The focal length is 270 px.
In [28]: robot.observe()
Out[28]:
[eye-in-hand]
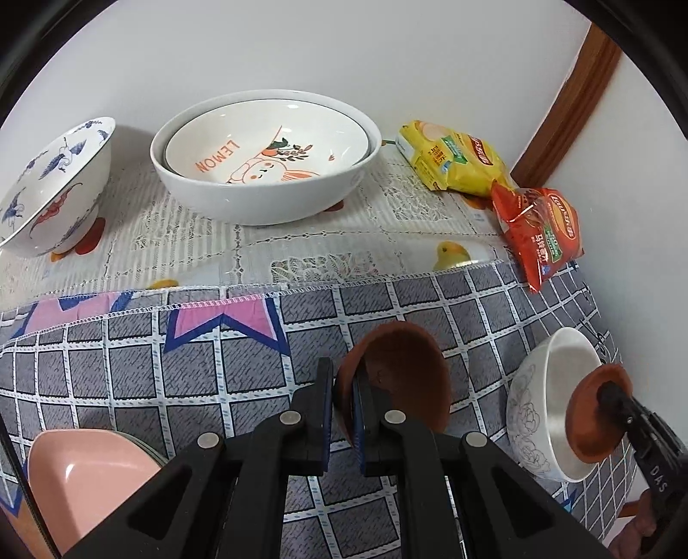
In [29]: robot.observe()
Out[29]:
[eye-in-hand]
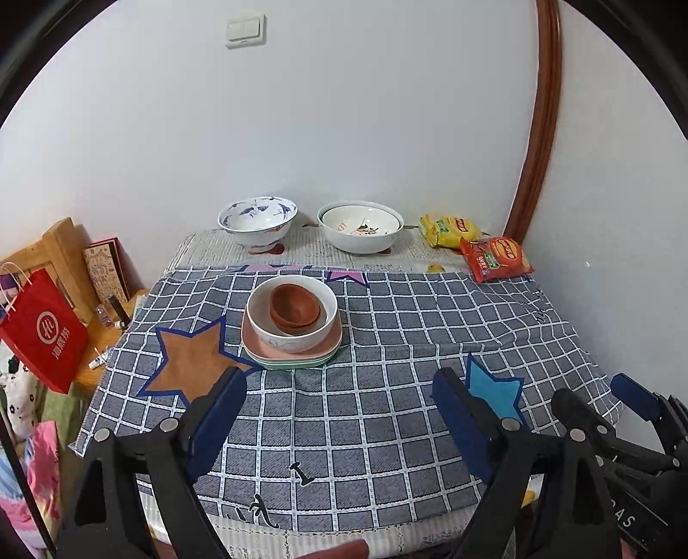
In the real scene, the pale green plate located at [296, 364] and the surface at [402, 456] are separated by 18.0 cm, point to point.
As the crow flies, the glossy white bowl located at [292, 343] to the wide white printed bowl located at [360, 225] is 42.4 cm.
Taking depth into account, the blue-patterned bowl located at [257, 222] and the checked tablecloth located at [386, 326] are 41.3 cm apart.
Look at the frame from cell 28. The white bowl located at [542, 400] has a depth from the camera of 11.6 cm.
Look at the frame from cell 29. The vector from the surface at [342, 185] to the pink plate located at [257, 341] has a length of 46.2 cm.
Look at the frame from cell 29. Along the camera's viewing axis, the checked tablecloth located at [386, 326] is 42.7 cm out.
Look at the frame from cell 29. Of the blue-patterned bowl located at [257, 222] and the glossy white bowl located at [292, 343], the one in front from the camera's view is the glossy white bowl.
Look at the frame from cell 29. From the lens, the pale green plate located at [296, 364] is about 33.7 cm away.
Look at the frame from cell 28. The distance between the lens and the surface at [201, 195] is 13.9 cm.
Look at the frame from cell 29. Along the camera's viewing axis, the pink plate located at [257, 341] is 34.5 cm out.
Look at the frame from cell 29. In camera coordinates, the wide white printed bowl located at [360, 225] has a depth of 65.0 cm.
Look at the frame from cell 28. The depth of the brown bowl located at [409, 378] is 12.8 cm.
